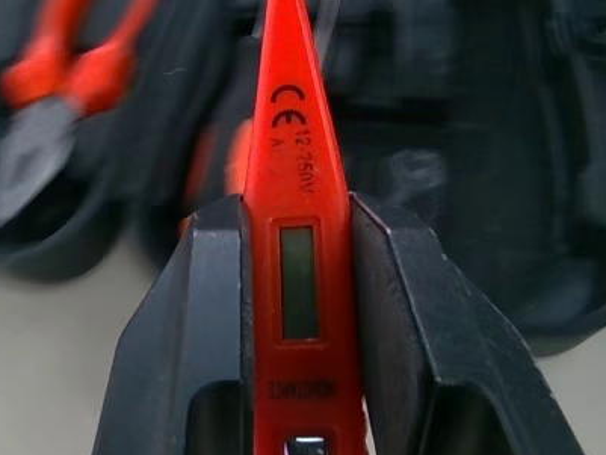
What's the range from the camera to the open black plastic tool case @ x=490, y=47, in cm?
It's roughly 22.0cm from the lens.
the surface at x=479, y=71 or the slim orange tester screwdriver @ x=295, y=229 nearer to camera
The slim orange tester screwdriver @ x=295, y=229 is in front.
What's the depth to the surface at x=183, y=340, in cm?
Its depth is about 6.3cm.
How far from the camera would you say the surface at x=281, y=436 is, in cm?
Close to 8.4cm.
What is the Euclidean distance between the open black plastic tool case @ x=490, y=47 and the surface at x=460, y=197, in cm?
Best guess: 6.8cm.
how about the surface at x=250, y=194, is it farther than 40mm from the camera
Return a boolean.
True
